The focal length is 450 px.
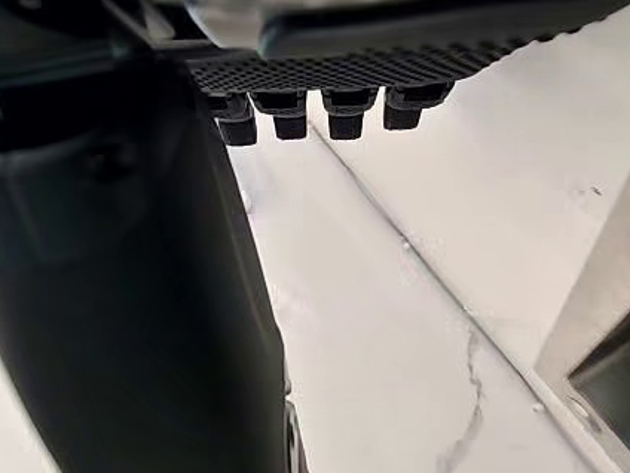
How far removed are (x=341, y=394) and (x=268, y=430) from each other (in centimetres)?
45.8

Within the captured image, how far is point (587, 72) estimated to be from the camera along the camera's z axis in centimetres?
14.0

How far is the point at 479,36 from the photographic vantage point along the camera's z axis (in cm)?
5.6

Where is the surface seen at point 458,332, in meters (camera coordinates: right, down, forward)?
(0.154, 0.103, 0.494)

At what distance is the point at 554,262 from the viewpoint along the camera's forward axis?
24.6 cm

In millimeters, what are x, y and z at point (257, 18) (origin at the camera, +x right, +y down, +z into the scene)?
(-7, -26, 53)

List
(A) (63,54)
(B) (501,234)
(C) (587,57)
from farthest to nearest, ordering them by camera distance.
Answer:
(B) (501,234) → (C) (587,57) → (A) (63,54)

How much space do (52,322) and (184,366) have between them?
0.016 m

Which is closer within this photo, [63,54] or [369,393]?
[63,54]

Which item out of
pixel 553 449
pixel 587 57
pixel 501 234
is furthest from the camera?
pixel 553 449

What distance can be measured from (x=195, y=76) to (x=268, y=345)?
4.2 centimetres

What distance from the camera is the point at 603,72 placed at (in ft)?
0.442

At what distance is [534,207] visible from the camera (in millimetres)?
229

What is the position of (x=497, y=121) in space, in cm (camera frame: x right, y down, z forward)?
(8.5, -5.4, 21.1)

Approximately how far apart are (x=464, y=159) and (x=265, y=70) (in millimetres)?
224

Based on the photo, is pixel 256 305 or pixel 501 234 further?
pixel 501 234

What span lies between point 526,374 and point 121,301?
1.553ft

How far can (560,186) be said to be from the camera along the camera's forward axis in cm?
19.4

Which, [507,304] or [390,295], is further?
[390,295]

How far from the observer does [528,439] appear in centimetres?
43.5

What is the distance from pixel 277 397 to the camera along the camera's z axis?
0.235ft

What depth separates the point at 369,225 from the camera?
1.909ft

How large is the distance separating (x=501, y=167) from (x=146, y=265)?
0.728 ft
